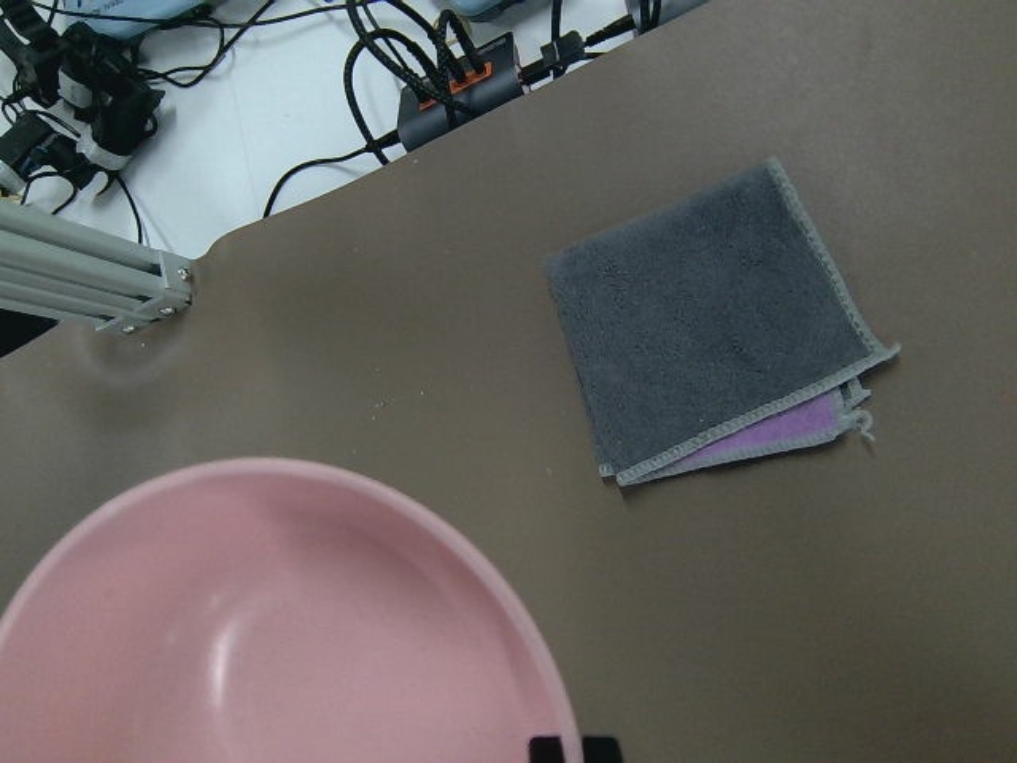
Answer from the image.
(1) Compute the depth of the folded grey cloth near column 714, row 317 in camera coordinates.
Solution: 341 mm
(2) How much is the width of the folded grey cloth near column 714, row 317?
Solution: 129 mm
